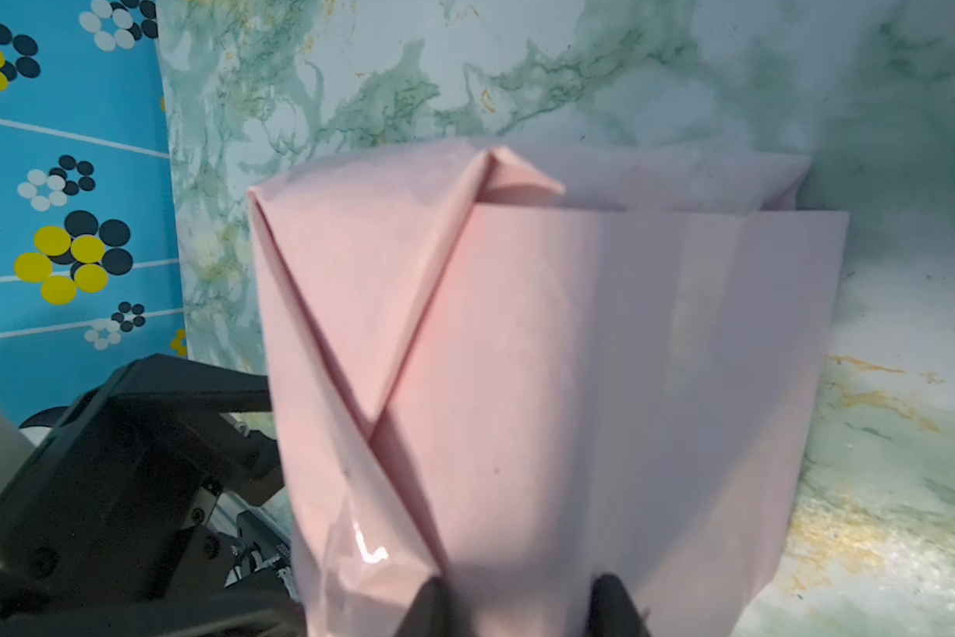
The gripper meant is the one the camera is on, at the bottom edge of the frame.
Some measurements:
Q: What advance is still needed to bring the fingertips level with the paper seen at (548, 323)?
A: Approx. 0.3in.
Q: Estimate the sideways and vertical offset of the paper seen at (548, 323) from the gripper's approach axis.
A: 0.2in to the right / 2.0in up.
